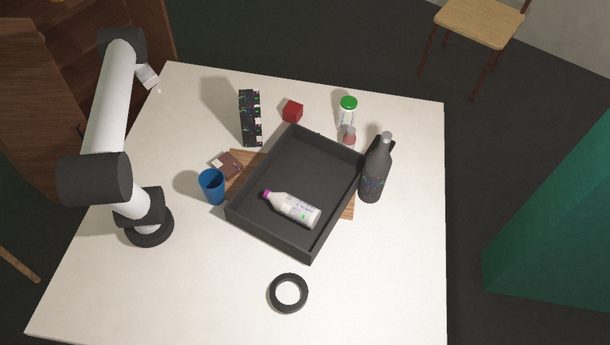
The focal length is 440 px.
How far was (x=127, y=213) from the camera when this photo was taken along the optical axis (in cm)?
111.0

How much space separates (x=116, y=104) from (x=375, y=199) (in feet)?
2.628

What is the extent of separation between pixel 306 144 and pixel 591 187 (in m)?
0.926

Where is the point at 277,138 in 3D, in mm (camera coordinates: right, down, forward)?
(-98, -121, 1560)

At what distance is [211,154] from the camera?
4.942ft

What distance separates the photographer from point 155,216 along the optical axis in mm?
1200

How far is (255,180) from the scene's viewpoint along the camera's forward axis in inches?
56.09

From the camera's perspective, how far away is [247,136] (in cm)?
147.9

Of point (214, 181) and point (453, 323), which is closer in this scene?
point (214, 181)

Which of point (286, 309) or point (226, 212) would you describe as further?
point (226, 212)

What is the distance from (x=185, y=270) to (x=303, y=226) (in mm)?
368

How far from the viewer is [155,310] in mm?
1199

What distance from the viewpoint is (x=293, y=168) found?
1485 mm

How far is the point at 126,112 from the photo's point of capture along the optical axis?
3.569 ft

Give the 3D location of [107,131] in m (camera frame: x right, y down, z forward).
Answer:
(-0.440, -0.092, 0.981)

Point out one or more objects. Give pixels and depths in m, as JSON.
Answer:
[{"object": "jar", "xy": [346, 113], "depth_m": 1.492}, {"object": "bottle", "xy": [293, 208], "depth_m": 1.327}]

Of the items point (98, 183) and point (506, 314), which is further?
point (506, 314)

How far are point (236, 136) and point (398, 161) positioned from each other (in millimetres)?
576
